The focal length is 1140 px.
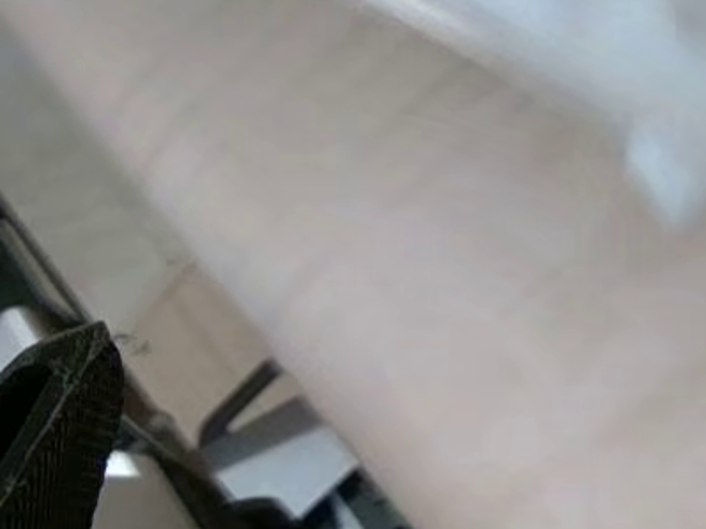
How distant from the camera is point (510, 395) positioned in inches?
11.65

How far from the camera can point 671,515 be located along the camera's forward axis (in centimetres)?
27.2

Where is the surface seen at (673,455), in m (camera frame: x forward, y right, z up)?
(0.274, 0.080, -0.047)

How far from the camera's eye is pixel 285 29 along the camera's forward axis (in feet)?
1.191

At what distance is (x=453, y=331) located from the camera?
0.308 meters

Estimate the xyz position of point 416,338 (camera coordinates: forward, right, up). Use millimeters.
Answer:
(314, 18, -21)

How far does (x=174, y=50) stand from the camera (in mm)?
384

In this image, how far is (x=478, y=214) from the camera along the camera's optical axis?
314 millimetres

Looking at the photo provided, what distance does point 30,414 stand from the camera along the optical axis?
4.08 inches

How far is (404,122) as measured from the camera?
334mm

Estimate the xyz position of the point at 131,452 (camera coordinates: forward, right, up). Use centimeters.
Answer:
(52.3, -10.1, -8.6)

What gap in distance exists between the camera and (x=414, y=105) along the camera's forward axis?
1.092 ft

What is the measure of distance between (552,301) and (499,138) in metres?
0.050
